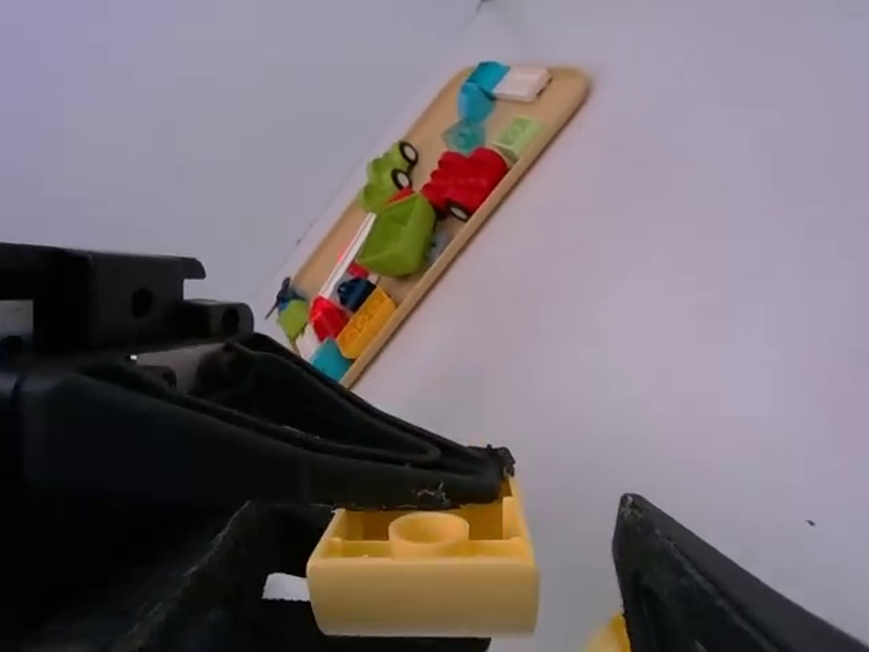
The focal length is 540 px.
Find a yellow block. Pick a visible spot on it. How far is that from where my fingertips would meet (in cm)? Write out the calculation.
Where the fingertips would meet: pixel (440, 527), depth ≈ 9.5 cm
Yellow block: pixel (424, 595), depth ≈ 7.2 cm
Ahead = object depth - fingertip depth = 7.2 - 9.5 = -2.3 cm
Right of the fingertips ≈ -0.2 cm
Down from the fingertips ≈ 0.1 cm
Total distance = √(ahead² + right² + down²) = √((-2.3)² + (-0.2)² + 0.1²) = 2.3 cm
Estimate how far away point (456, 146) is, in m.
0.526
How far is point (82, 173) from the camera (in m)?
0.640
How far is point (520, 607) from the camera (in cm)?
7.1
